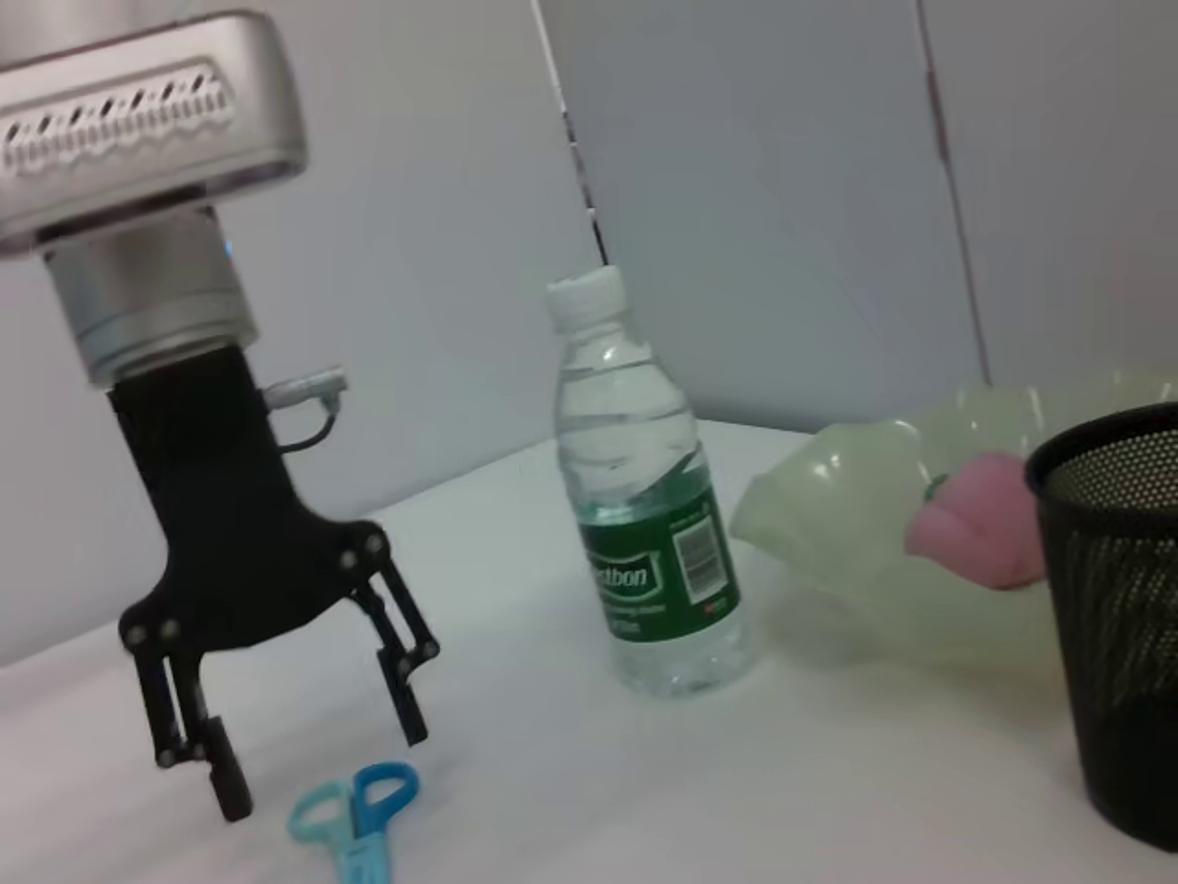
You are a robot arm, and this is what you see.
**Question:** real length of the bottle @ (646,535)? No need to be exact.
**Answer:** Approximately 7 inches

**Question:** I need the width of the bottle @ (646,535). No need to be exact.
**Answer:** Approximately 2 inches

